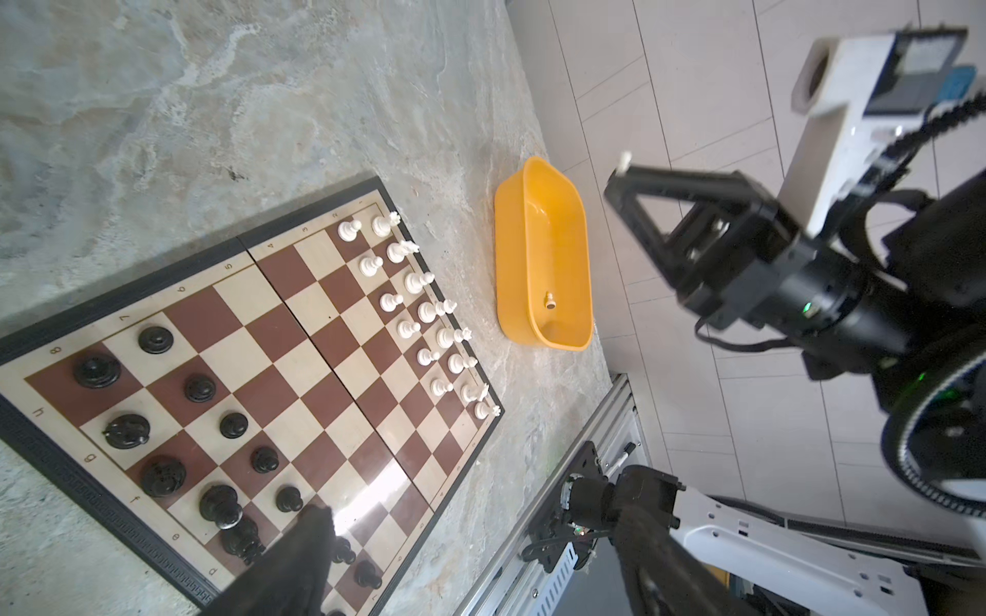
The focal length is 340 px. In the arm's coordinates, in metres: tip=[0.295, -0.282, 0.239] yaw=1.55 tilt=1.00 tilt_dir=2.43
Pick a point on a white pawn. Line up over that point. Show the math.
White pawn: pixel (392, 300)
Where the gripper would land: (259, 465)
Offset right in the image: about 0.090 m
Offset up in the image: about 0.128 m
Image right, in the arm's axes = (cos(yaw), sin(yaw)) = (cos(1.55), sin(1.55)) = (0.021, 1.000)
Image up, in the arm's axes = (-sin(yaw), cos(yaw)) = (-1.000, 0.021)
Move = offset right * image right + offset up * image up = 0.090 * (0.021, 1.000) + 0.128 * (-1.000, 0.021) = (-0.126, 0.093) m
Goal = tip + move = (0.295, -0.282) + (-0.126, 0.093) = (0.169, -0.189) m
Distance to move = sqrt((-0.126)^2 + 0.093^2) = 0.157 m
Lined up before the move (within 0.02 m)? 0.157 >= 0.02, so no
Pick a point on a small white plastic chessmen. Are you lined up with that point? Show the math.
Small white plastic chessmen: pixel (381, 223)
Where the gripper would land: (259, 465)
Offset right in the image: about 0.075 m
Offset up in the image: about 0.197 m
Image right, in the arm's axes = (cos(yaw), sin(yaw)) = (cos(1.55), sin(1.55)) = (0.021, 1.000)
Image up, in the arm's axes = (-sin(yaw), cos(yaw)) = (-1.000, 0.021)
Move = offset right * image right + offset up * image up = 0.075 * (0.021, 1.000) + 0.197 * (-1.000, 0.021) = (-0.195, 0.079) m
Goal = tip + move = (0.295, -0.282) + (-0.195, 0.079) = (0.100, -0.203) m
Distance to move = sqrt((-0.195)^2 + 0.079^2) = 0.210 m
Lined up (within 0.02 m)? 0.210 >= 0.02, so no
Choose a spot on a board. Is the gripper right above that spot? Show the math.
Board: pixel (275, 319)
Where the gripper would land: (259, 465)
Offset right in the image: about 0.000 m
Offset up in the image: about 0.098 m
Image right, in the arm's axes = (cos(yaw), sin(yaw)) = (cos(1.55), sin(1.55)) = (0.021, 1.000)
Image up, in the arm's axes = (-sin(yaw), cos(yaw)) = (-1.000, 0.021)
Move = offset right * image right + offset up * image up = 0.000 * (0.021, 1.000) + 0.098 * (-1.000, 0.021) = (-0.098, 0.002) m
Goal = tip + move = (0.295, -0.282) + (-0.098, 0.002) = (0.197, -0.280) m
Distance to move = sqrt((-0.098)^2 + 0.002^2) = 0.098 m
Lined up (within 0.02 m)? 0.098 >= 0.02, so no
